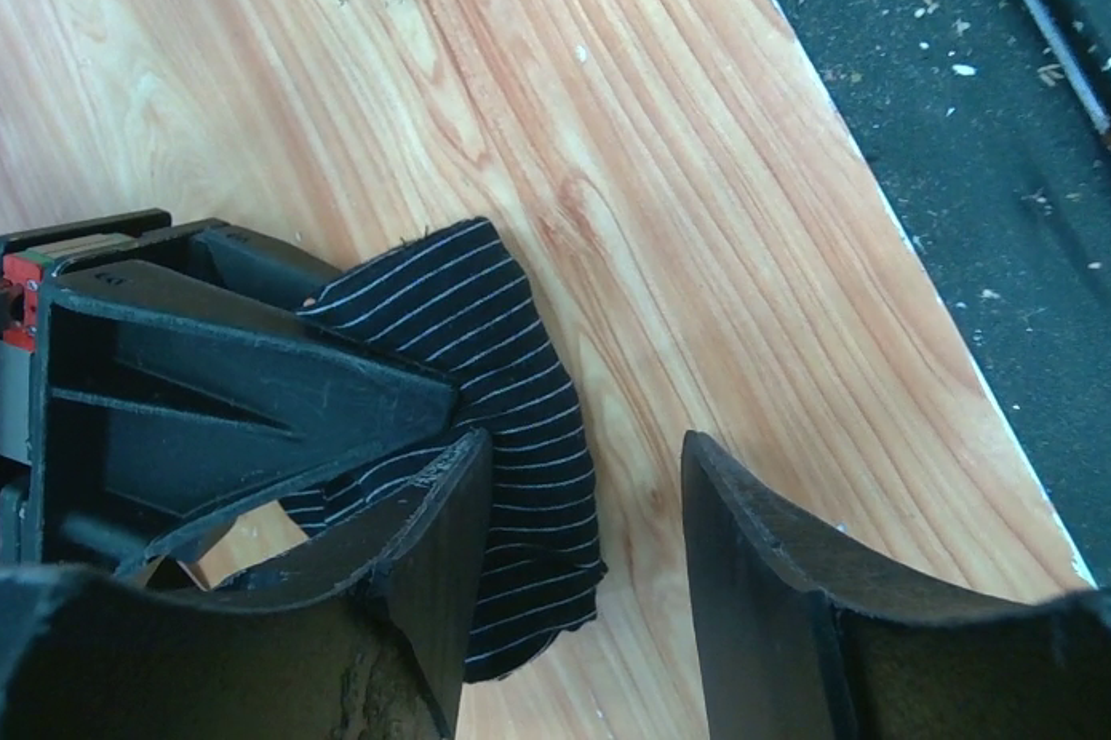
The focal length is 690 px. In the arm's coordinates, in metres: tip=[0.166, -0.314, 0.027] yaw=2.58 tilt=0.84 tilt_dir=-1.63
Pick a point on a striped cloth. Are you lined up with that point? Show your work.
Striped cloth: at (430, 304)
Going straight down, the gripper lands at: (619, 425)
Error right in the image ≈ -0.033 m
Error up in the image ≈ 0.029 m
Image right, in the arm's axes = (cos(yaw), sin(yaw)) = (cos(2.58), sin(2.58)) = (-0.846, 0.533)
Image up, in the arm's axes = (-sin(yaw), cos(yaw)) = (-0.533, -0.846)
Move = error right · image right + error up · image up = -0.033 · (-0.846, 0.533) + 0.029 · (-0.533, -0.846) = (0.012, -0.042) m
Goal = tip + move = (0.166, -0.314) + (0.012, -0.042) = (0.178, -0.356) m
Length of the move = √(0.012² + (-0.042)²) = 0.044 m
Lined up (within 0.02 m)? 0.044 ≥ 0.02, so no
